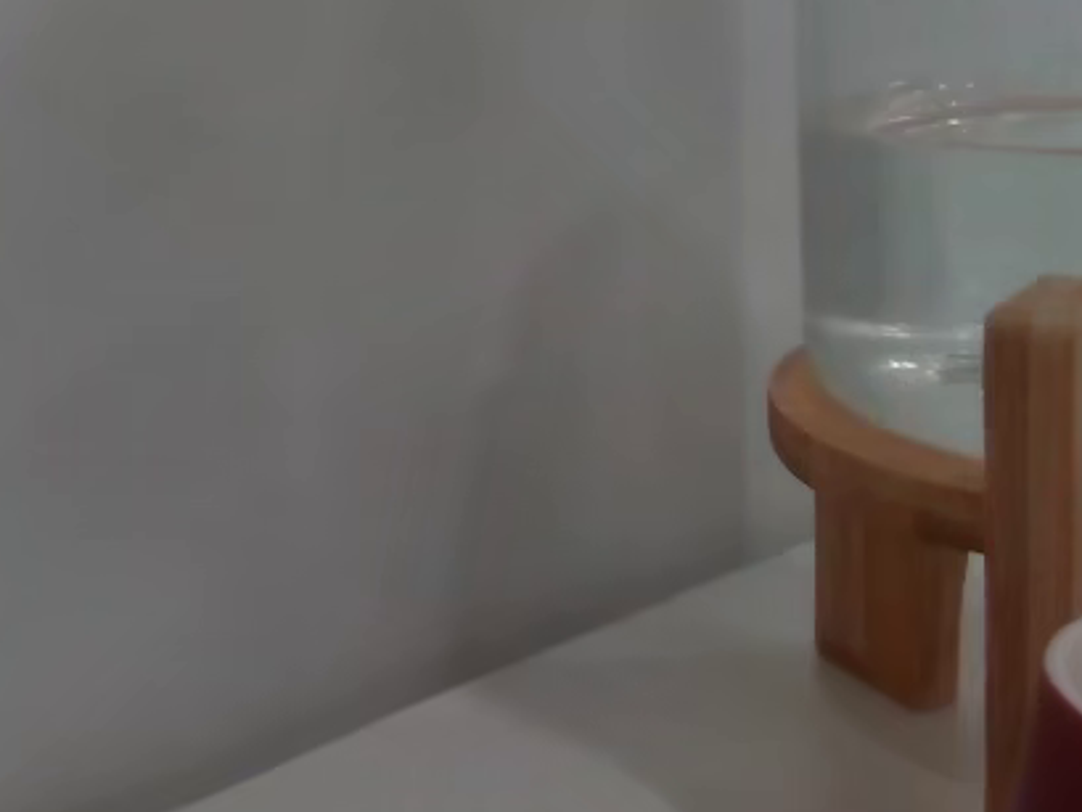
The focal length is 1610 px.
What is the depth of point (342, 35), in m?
0.407
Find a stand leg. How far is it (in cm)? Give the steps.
Location: (892, 588)
Opposite edges: (817, 599), (959, 609)
Apparent size = √((959 - 817)² + (609 - 599)²) = 142 px
True size ≈ 4.0 cm
Depth = focal length × true size / apparent size = 1610 × 4.0 / 142 = 45.4 cm
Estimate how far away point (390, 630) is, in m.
0.440
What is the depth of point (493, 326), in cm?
44.8
